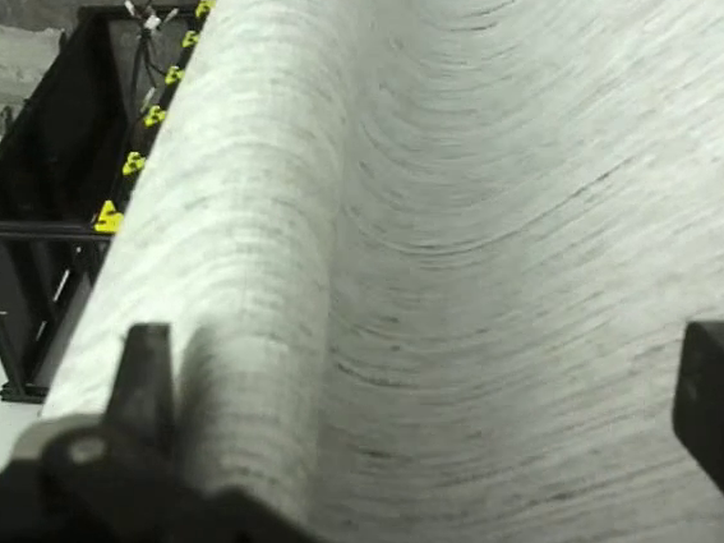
- 3D distance between point (19, 399) and point (113, 427): 1.39 metres
- point (692, 418) distance to camera: 0.16 metres
- closer: point (113, 427) or point (19, 399): point (113, 427)
